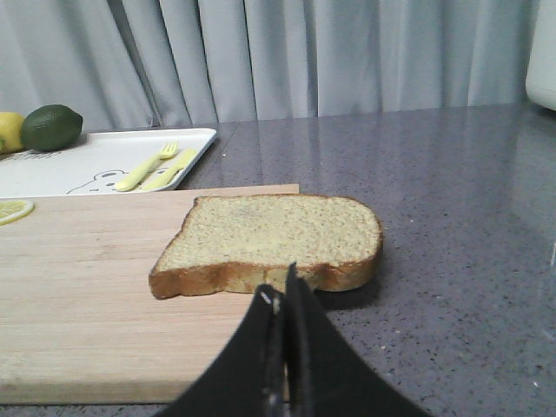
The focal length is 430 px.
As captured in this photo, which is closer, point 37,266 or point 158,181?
point 37,266

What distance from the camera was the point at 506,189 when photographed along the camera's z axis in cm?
40.5

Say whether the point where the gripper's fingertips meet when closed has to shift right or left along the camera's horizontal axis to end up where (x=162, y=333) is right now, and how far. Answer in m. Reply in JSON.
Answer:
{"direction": "left", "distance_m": 0.063}

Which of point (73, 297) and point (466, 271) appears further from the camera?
point (466, 271)

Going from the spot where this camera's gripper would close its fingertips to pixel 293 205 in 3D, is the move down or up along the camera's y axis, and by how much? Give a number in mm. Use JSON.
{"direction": "up", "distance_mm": 27}

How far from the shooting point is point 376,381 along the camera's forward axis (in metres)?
0.069

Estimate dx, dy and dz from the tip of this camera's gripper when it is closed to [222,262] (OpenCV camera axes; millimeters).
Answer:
(-34, 7, 139)

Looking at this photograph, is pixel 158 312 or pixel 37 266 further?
pixel 37 266

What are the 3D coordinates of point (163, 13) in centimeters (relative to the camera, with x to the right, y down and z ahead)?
(-18.2, -30.2, 70.5)

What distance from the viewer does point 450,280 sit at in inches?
11.03

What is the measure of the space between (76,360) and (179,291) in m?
0.064

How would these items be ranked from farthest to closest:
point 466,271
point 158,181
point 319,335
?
point 158,181 > point 466,271 > point 319,335

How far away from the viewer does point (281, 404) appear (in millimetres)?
77

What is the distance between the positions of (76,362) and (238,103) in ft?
1.967

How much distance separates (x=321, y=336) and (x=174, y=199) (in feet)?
1.100

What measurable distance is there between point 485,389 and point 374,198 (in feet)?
0.748

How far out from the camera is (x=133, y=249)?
0.319 meters

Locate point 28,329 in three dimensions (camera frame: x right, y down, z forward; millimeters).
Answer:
(-138, 73, 241)

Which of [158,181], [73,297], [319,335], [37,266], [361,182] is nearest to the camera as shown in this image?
[319,335]

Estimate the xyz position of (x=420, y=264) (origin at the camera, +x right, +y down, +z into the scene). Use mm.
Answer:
(101, 46, 299)

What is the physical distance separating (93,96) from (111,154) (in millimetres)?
209

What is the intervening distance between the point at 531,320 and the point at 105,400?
0.228m

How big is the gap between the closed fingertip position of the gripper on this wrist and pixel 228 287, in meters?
0.146

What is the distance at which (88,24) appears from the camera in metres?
0.718

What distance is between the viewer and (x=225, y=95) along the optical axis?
75.3 centimetres

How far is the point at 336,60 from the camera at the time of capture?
710 mm

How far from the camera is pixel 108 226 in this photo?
0.359 m
